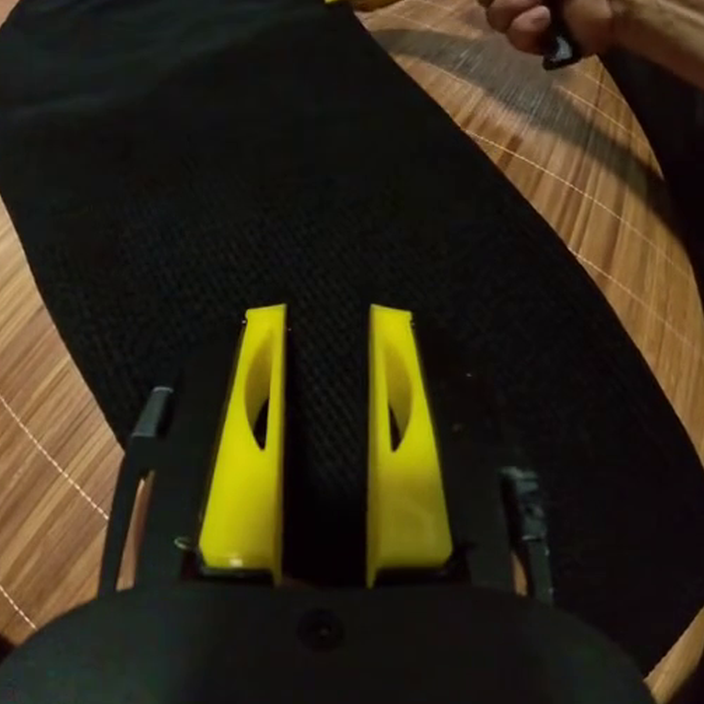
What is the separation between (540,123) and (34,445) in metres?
0.447

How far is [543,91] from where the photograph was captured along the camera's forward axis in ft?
1.046

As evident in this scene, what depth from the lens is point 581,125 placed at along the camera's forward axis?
1.007 ft

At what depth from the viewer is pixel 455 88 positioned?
0.301 m

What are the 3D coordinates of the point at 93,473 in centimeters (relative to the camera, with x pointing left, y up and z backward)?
(12.9, -6.4, -16.8)

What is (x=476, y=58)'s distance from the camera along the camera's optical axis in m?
0.326

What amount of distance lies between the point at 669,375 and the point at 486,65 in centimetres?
33.0

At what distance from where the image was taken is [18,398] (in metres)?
0.174

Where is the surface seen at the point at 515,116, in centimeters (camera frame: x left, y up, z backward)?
(-14.9, 20.3, -29.6)

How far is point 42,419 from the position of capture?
0.173 meters

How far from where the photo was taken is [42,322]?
191 millimetres

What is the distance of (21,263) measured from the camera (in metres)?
0.204

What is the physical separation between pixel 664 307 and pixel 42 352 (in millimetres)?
419

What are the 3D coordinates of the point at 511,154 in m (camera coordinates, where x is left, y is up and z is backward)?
(-0.130, 0.153, -0.276)

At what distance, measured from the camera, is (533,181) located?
26.9 centimetres
